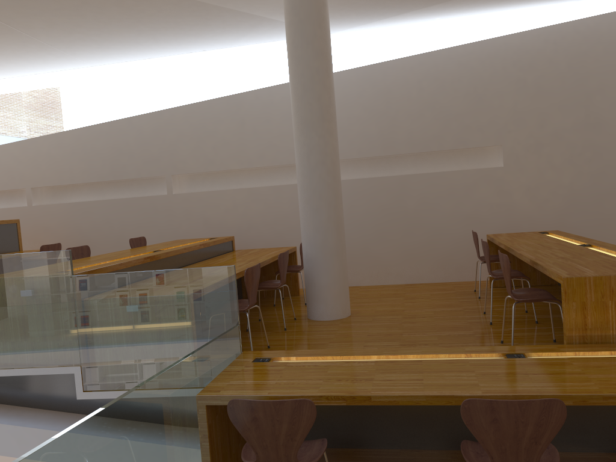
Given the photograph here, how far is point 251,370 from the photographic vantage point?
2946 millimetres

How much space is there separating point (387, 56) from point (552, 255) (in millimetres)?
3795

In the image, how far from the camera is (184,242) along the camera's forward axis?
6.02 m

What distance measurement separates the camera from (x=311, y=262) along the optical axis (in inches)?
200

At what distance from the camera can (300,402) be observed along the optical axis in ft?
7.27

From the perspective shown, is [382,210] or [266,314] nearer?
[266,314]

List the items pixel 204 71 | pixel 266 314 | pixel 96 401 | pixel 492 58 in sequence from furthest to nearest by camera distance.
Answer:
pixel 204 71, pixel 492 58, pixel 266 314, pixel 96 401

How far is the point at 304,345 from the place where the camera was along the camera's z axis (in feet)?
13.9

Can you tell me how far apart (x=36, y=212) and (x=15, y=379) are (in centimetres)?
453

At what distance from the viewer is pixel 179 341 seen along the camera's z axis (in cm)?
342

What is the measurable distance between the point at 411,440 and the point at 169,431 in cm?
145

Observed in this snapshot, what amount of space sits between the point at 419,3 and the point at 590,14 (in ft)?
6.99

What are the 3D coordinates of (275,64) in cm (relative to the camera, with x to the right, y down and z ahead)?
(-42, -220, 704)

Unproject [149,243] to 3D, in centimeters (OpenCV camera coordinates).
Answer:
(-221, 17, 743)

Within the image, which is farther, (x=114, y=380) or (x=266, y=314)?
(x=266, y=314)

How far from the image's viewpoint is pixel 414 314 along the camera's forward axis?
16.5 ft

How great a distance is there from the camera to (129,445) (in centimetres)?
220

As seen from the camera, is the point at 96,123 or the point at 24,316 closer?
the point at 24,316

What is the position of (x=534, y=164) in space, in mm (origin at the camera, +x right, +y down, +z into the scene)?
(2713, -796, 6390)

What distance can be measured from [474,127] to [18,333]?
17.4ft

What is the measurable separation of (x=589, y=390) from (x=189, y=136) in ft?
19.6

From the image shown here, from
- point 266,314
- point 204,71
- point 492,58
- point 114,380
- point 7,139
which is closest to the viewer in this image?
point 114,380

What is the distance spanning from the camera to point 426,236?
6695 millimetres
